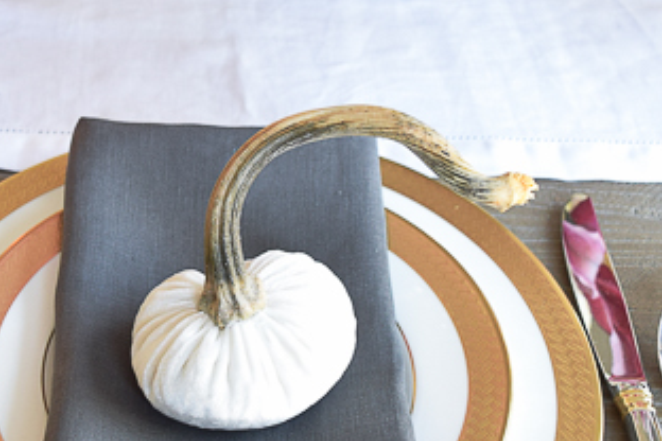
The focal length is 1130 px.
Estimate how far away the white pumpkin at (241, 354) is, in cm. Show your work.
Edge pixels: (130, 344), (356, 342)
Physical span ≈ 8.1 cm
Span in the image = √((356 - 130)² + (344 - 342)²) = 226 px
Distance from the camera = focal length · physical span / span in the image = 1130 · 8.1 / 226 = 40.5 cm
